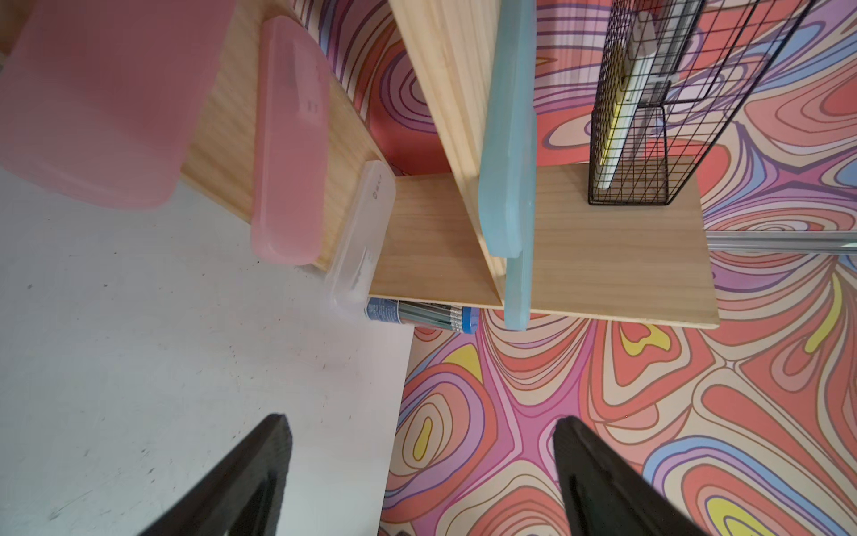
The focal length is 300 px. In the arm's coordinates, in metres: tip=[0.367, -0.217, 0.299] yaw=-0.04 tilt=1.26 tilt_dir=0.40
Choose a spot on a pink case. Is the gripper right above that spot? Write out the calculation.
Pink case: pixel (293, 62)
Going straight down, the gripper lands at: (13, 342)
Error right in the picture ≈ 0.143 m
Error up in the picture ≈ 0.220 m
Picture right, in the arm's axes = (cos(yaw), sin(yaw)) = (cos(-0.04), sin(-0.04)) = (0.999, -0.040)
Picture up, in the arm's axes = (-sin(yaw), cos(yaw)) = (0.040, 0.999)
Move = error right * picture right + error up * picture up = 0.143 * (0.999, -0.040) + 0.220 * (0.040, 0.999) = (0.152, 0.214) m
Target = tip + move = (0.367, -0.217) + (0.152, 0.214) = (0.519, -0.003) m
Distance to move = sqrt(0.152^2 + 0.214^2) = 0.262 m
Lined up (within 0.02 m)? 0.262 >= 0.02, so no
